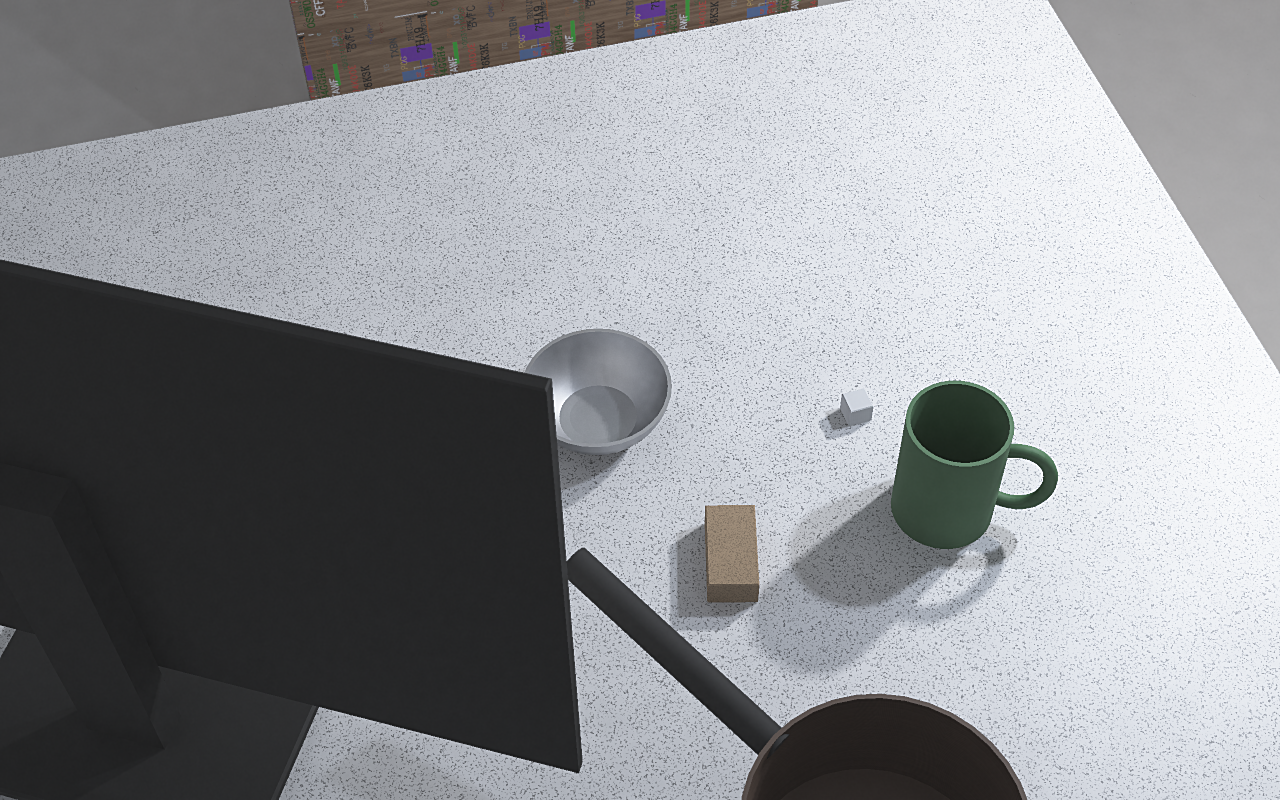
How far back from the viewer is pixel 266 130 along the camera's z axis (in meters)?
1.518

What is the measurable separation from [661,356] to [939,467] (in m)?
0.237

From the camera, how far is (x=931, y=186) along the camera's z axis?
146.9 cm

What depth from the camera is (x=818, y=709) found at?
1.071m

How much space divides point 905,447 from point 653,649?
0.793ft

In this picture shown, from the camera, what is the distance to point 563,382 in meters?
1.332

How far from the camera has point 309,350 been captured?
79.9 cm

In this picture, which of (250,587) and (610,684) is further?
(610,684)

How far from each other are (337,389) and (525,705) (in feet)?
0.917

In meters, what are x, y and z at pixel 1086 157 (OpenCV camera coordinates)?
(0.374, -0.203, 1.488)

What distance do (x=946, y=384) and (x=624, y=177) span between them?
0.388 meters

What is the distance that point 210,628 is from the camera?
105.4 cm

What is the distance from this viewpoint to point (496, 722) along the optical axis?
1.046 metres

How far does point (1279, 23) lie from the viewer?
2.858 metres

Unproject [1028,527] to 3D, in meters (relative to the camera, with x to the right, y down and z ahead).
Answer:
(0.276, 0.091, 1.263)

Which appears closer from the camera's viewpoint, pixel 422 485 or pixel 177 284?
pixel 422 485

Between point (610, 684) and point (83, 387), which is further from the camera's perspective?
point (610, 684)
